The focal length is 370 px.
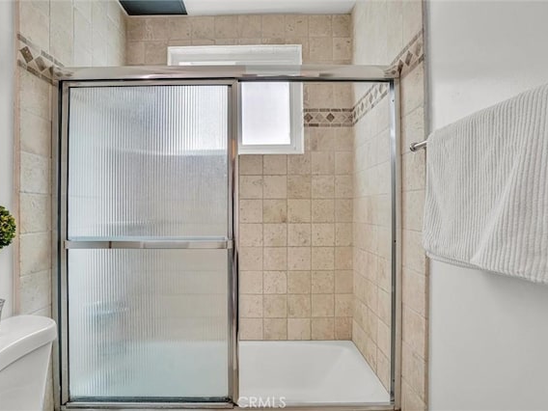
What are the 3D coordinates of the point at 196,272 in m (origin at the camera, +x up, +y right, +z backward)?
(-0.28, -0.33, -1.54)

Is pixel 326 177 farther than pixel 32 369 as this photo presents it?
Yes

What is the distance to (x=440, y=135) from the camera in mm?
1066

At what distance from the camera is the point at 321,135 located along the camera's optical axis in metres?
2.46

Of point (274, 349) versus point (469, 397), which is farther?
point (274, 349)

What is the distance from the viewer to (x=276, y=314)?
2476 mm

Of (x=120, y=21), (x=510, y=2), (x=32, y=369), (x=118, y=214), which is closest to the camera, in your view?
(x=510, y=2)

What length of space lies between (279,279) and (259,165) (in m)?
0.77

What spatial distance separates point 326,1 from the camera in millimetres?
2276

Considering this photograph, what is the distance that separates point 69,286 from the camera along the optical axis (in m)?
1.55

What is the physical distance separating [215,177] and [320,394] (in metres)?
1.39

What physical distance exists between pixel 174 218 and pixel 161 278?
256 millimetres

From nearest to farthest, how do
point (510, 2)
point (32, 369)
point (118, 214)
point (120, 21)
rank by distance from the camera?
point (510, 2), point (32, 369), point (118, 214), point (120, 21)

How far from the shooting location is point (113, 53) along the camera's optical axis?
2213 millimetres

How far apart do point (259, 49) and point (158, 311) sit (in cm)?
178

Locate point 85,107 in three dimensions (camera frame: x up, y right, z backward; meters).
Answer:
(0.42, -0.80, -1.56)

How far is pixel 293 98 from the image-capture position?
250 centimetres

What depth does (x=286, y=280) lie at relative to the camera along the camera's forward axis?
247 cm

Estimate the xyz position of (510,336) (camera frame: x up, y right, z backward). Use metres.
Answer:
(-0.31, 0.57, -0.91)

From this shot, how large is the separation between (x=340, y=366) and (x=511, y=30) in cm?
192

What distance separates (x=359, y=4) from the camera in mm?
2203

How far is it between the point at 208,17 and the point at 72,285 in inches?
72.7

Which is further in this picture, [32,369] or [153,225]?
[153,225]
